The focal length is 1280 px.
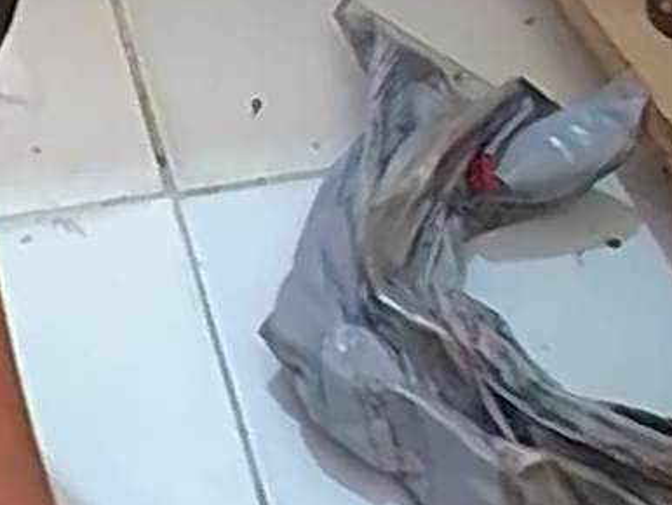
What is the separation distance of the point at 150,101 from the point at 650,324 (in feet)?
0.904

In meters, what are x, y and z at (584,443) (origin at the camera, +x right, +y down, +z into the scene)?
(0.093, 0.071, 0.481)

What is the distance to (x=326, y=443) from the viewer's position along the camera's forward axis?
516 mm

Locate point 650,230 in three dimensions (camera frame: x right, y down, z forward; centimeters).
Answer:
(15.1, -1.0, 61.2)

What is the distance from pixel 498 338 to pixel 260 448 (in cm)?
10.9

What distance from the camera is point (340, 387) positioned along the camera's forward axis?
0.495 metres

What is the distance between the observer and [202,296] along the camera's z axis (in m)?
0.580

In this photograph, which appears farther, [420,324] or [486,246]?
[486,246]

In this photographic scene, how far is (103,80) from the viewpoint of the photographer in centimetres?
67.7

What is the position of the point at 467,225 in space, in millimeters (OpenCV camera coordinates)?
(62, -13, 603)

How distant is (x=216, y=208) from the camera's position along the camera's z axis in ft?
2.033

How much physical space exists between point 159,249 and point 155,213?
0.069 feet

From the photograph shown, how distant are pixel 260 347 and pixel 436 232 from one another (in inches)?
3.56

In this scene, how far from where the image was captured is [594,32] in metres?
0.623

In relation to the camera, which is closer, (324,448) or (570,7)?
(324,448)

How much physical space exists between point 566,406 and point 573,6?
0.244 meters

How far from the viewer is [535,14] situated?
2.335ft

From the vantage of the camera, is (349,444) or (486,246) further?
(486,246)

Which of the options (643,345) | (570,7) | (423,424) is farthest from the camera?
(570,7)

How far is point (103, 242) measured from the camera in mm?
608

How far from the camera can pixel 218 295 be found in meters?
0.578

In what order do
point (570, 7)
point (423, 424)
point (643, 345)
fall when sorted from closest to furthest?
point (423, 424) → point (643, 345) → point (570, 7)

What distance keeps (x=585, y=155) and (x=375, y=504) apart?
181 mm
